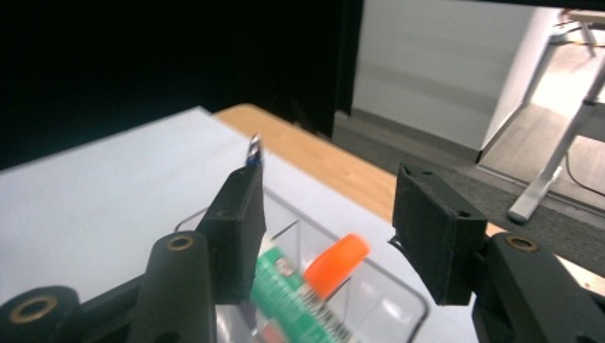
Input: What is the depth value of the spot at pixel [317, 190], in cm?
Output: 36.2 cm.
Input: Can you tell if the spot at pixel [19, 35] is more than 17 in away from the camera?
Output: Yes.
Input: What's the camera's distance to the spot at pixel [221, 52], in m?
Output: 1.296 m.
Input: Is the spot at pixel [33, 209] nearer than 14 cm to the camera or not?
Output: No.
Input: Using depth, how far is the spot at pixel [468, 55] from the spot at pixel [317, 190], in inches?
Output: 52.3 in.
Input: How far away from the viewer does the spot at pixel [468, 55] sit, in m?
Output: 1.350 m.
